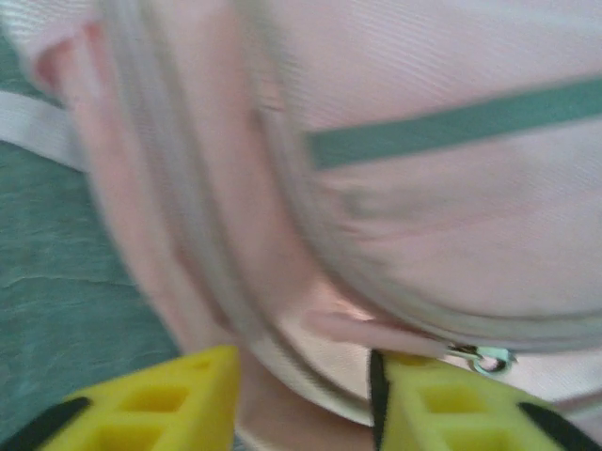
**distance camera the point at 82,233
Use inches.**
It's 7 in away.

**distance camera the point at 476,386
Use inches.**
It's 3 in away.

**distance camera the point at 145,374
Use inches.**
It's 3 in away.

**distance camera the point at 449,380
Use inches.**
It's 3 in away.

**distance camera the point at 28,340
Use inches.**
It's 6 in away.

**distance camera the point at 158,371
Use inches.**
It's 3 in away.

